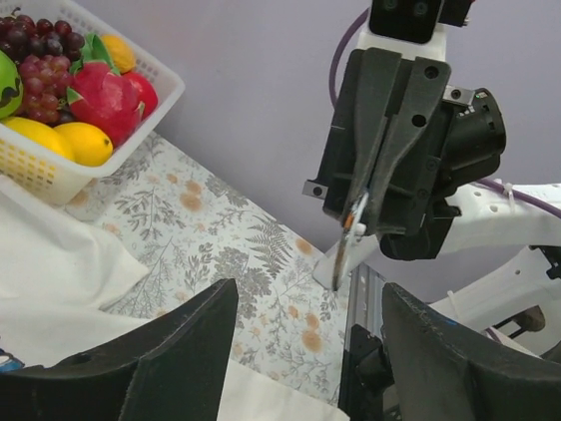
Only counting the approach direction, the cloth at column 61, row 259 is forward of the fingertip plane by 18.5 centimeters.
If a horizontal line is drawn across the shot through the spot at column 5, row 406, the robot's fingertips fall above it.
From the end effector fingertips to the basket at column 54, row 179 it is 42.1 centimeters.
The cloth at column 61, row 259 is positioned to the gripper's left.
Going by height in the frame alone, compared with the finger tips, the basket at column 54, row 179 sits higher.
